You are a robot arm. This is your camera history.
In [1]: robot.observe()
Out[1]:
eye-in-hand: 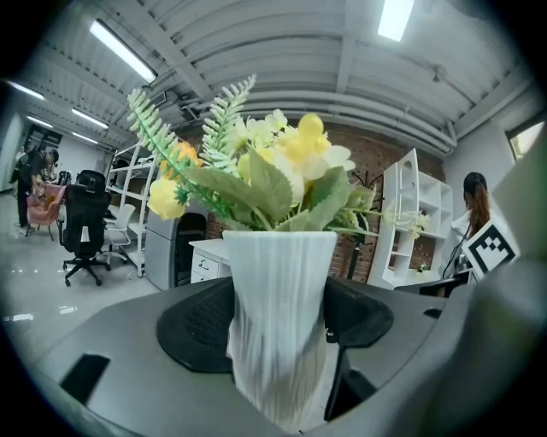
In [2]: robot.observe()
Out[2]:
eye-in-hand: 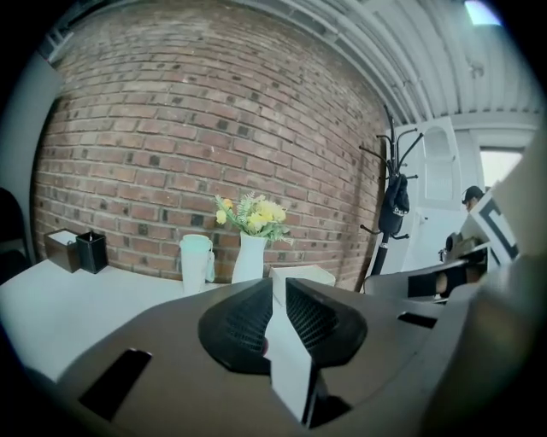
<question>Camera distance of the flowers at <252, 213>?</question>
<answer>The depth is 12.9 in.</answer>
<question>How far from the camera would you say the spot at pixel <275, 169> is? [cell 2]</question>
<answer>About 19.5 in from the camera.</answer>
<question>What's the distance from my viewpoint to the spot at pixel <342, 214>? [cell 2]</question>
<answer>Around 27.4 in.</answer>
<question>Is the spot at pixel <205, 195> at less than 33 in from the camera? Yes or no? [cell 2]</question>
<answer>yes</answer>
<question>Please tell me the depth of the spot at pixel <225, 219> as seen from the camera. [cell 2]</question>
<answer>That's 13.7 in.</answer>
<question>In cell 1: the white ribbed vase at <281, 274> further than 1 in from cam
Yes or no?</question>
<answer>yes</answer>
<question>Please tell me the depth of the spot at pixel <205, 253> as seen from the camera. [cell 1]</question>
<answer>Looks like 40.4 in.</answer>
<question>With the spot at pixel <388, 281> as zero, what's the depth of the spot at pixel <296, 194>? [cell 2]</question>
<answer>Around 17.2 in deeper.</answer>
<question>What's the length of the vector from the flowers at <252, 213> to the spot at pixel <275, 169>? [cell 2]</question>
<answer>roughly 10.0 in</answer>
